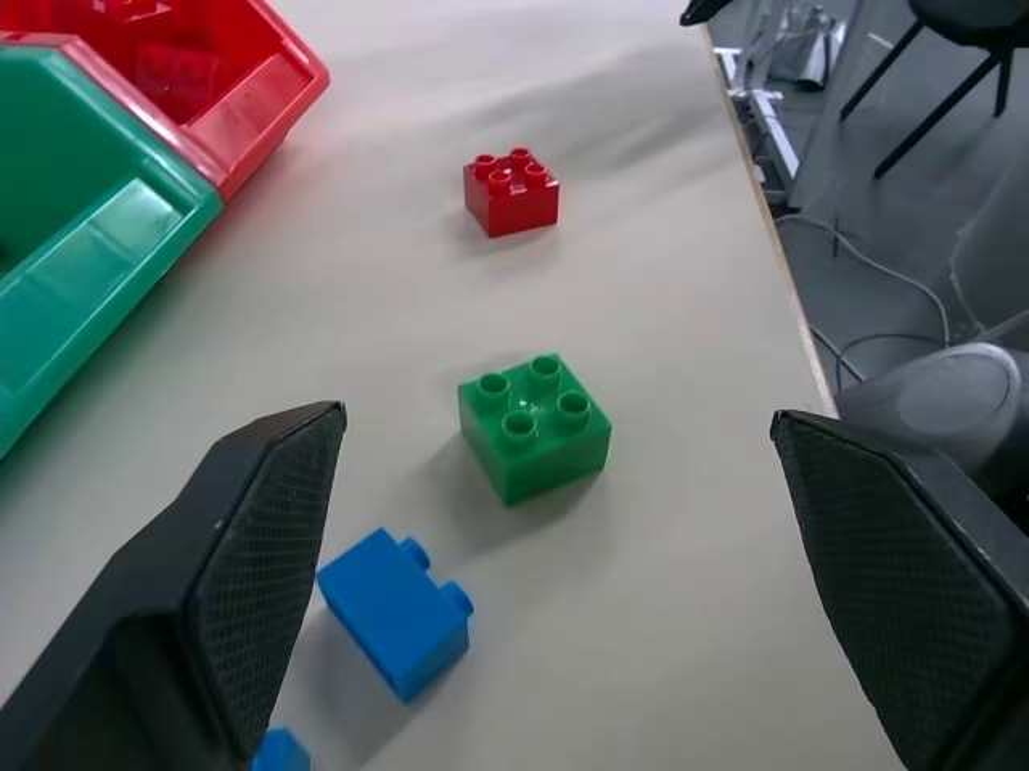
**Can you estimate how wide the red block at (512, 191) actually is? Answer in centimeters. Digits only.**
4.0

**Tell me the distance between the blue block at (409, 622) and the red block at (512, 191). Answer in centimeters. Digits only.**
17.5

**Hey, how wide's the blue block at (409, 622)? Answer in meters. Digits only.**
0.020

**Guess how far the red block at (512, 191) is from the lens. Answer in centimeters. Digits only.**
25.2

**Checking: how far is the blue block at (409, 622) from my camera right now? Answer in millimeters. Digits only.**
135

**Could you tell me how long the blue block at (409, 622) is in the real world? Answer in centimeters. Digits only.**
3.4

